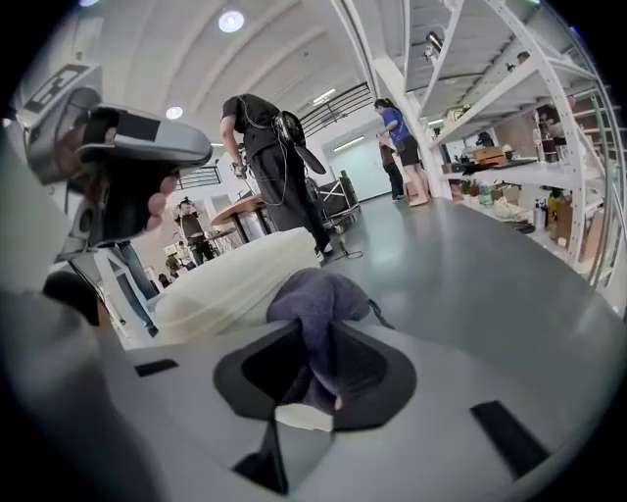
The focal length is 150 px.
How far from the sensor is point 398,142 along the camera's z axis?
161.1 cm

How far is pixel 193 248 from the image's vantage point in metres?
2.288

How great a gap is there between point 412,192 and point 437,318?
2.318 m

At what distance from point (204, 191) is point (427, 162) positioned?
637.3 cm

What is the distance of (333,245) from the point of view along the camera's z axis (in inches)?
61.14

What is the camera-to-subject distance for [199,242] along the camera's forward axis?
2.357 metres

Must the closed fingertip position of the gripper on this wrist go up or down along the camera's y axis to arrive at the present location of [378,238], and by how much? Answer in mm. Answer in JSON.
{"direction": "up", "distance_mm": 121}

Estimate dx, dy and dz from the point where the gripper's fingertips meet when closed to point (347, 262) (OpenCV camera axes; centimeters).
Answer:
(24.3, 6.0, 93.9)

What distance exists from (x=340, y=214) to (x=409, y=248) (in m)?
1.819

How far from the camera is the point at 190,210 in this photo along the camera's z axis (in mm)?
2346

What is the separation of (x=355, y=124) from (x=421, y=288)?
5.011 metres

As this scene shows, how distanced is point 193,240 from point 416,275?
3.190 metres

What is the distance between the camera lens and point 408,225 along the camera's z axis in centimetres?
124.9

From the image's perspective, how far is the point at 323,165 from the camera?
10.585 feet

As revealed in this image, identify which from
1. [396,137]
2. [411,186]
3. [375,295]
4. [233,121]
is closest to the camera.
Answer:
[375,295]

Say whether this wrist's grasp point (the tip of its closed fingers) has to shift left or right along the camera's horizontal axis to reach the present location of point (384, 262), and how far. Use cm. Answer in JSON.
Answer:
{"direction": "right", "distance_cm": 42.4}

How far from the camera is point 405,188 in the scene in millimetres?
2262

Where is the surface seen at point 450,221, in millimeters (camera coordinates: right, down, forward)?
(1066, -200, 914)

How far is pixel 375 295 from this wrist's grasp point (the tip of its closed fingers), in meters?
0.585

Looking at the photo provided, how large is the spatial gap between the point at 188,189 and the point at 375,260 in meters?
6.040

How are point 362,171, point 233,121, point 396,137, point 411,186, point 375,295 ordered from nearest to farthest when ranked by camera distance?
point 375,295, point 233,121, point 396,137, point 411,186, point 362,171

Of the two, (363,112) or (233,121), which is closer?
(233,121)

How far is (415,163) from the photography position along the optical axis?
1616 millimetres

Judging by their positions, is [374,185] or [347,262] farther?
[374,185]

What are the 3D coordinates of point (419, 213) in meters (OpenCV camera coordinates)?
(1.177, -0.372, 1.432)

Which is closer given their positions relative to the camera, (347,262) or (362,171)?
(347,262)

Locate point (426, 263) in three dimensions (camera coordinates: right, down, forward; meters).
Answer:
(0.560, 0.084, 0.633)
